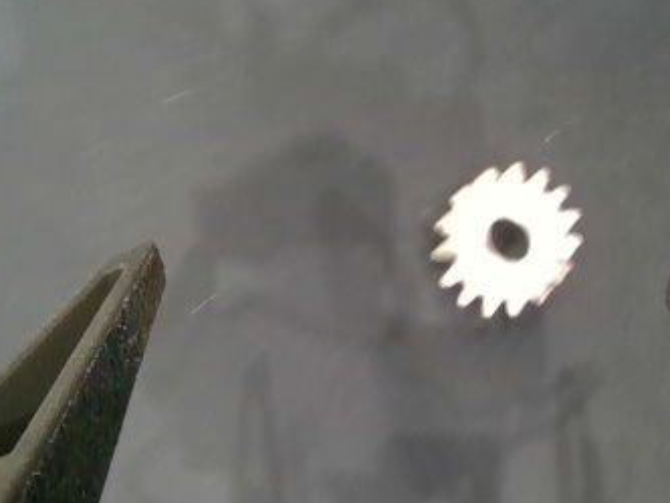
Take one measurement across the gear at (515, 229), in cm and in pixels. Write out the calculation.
Physical size ≈ 4.2 cm
Edge pixels: (462, 284), (560, 185)
Size in the image = √((560 - 462)² + (284 - 185)²) = 139 px
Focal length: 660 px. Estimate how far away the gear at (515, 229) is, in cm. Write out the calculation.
Depth = focal length × physical size / size in the image = 660 × 4.2 / 139 = 19.9 cm
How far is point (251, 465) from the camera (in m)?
0.22
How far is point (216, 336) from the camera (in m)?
0.21
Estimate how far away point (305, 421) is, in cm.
22.1
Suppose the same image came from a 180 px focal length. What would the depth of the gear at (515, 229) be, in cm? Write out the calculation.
Depth = focal length × physical size / size in the image = 180 × 4.2 / 139 = 5.4 cm
